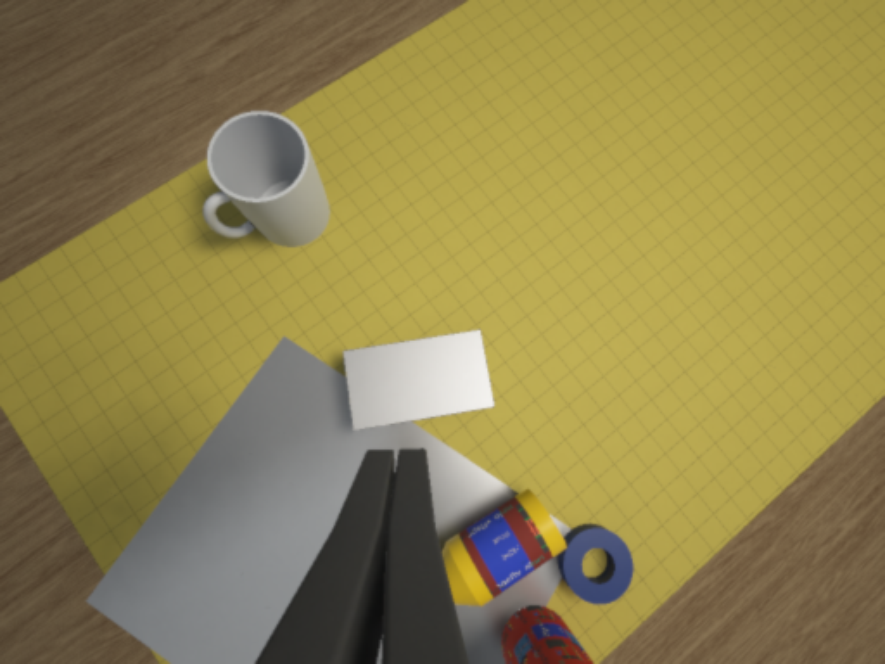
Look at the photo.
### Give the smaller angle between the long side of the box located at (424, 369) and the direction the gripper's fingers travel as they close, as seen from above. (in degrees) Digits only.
8

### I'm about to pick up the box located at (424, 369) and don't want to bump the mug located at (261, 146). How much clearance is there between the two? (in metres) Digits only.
0.128

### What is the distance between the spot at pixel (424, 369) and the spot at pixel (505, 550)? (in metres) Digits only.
0.174

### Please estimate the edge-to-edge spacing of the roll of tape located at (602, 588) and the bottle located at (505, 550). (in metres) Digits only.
0.010

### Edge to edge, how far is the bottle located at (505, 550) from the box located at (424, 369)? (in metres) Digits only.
0.082

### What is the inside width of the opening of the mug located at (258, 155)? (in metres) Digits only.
0.078

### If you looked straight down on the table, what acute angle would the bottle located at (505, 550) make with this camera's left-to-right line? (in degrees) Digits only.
31

